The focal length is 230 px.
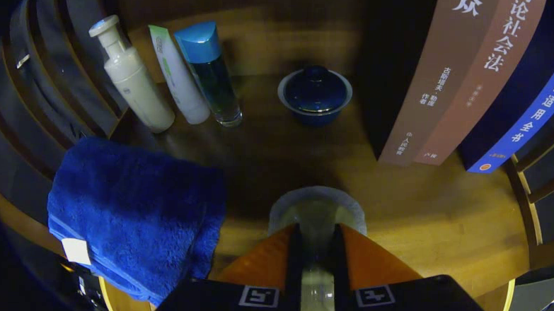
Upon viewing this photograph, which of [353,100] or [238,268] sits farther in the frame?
[353,100]

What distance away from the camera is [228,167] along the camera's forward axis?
0.240 m

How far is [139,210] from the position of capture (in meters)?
0.154

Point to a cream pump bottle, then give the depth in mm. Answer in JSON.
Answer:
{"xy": [133, 77], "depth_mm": 204}

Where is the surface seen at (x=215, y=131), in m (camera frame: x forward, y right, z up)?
(0.270, -0.074, 0.032)

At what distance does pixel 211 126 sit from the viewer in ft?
0.906

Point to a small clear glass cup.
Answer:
(317, 202)

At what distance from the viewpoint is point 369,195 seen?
200mm

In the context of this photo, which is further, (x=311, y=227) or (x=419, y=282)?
(x=311, y=227)

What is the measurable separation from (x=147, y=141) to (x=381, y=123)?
0.936ft

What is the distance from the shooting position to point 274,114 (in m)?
0.271

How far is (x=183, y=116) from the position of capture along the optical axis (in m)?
0.293

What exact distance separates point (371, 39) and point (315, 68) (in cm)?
9.9

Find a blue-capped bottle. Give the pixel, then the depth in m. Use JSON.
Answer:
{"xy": [211, 73], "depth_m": 0.200}

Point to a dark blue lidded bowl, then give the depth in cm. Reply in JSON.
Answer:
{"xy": [315, 95], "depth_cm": 20.9}

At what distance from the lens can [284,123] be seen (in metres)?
0.262

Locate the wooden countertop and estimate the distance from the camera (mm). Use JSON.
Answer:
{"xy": [441, 211], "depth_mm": 175}

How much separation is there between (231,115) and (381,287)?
0.238 metres

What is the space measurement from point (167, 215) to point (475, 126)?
290 mm

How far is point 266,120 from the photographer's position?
26.8 cm

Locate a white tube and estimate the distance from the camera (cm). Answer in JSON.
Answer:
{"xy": [177, 73], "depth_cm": 21.0}

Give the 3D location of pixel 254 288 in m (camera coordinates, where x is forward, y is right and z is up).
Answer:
(0.072, -0.011, -0.056)

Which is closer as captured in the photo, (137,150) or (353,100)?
(137,150)
